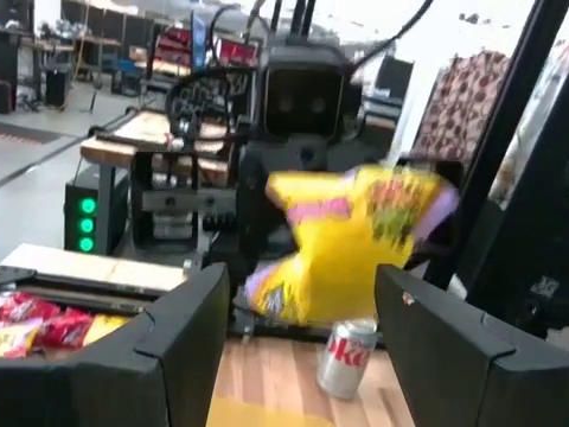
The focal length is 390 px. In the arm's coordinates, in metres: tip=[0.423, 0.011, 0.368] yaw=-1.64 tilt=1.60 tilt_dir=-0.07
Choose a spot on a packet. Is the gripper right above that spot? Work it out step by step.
Packet: pixel (357, 212)
Going straight down, the gripper lands: below the image
Gap right in the image: about 0.014 m
Gap up in the image: about 0.017 m
Image right, in the arm's axes = (cos(yaw), sin(yaw)) = (cos(-1.64), sin(-1.64)) = (-0.069, -0.998)
Image up, in the arm's axes = (-sin(yaw), cos(yaw)) = (0.998, -0.069)
Move = gap right * image right + gap up * image up = 0.014 * (-0.069, -0.998) + 0.017 * (0.998, -0.069) = (0.016, -0.015) m
Goal = tip + move = (0.423, 0.011) + (0.016, -0.015) = (0.439, -0.004) m
Distance to move = sqrt(0.016^2 + (-0.015)^2) = 0.022 m
Lined up (within 0.02 m)? 0.022 >= 0.02, so no
